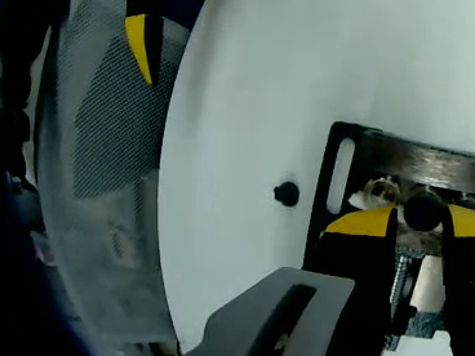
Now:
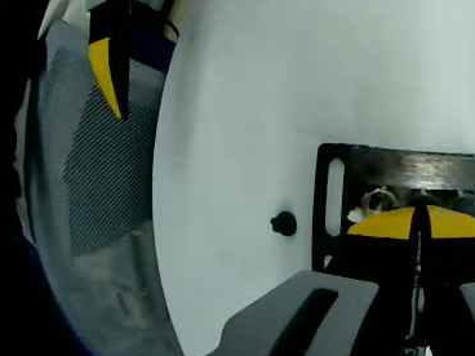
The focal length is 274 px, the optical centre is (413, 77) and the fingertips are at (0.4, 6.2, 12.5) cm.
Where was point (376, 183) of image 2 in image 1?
[382, 172]
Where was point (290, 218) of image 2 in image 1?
[294, 189]
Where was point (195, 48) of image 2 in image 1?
[221, 17]
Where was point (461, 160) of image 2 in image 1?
[470, 162]
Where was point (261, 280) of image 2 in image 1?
[259, 245]
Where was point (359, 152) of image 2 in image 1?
[370, 139]
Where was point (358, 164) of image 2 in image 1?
[365, 151]
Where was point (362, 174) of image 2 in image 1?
[368, 161]
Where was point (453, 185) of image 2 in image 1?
[458, 185]
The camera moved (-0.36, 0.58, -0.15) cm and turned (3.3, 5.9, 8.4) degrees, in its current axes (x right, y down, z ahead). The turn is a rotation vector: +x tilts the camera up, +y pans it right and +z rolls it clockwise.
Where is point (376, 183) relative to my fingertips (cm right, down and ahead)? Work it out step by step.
Match in image 1: (382, 172)
Lens distortion: too large to triangulate
Depth by eye ≈ 13.8 cm
Right of the camera ≈ -2.0 cm
Down from the camera ≈ 5.7 cm
From the fingertips = (right, down, depth) - fingertips = (-2.0, 5.7, 13.8) - (0.4, 6.2, 12.5) = (-2.4, -0.5, 1.3) cm
Would closing now pinch that exact spot? maybe
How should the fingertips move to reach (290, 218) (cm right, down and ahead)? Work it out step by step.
Match in image 1: (294, 189)
Lens distortion: too large to triangulate
Depth by eye ≈ 16.2 cm
Right of the camera ≈ -8.7 cm
Down from the camera ≈ 10.0 cm
From the fingertips = (right, down, depth) - fingertips = (-8.7, 10.0, 16.2) - (0.4, 6.2, 12.5) = (-9.1, 3.8, 3.7) cm
Would closing now pinch that exact spot? no
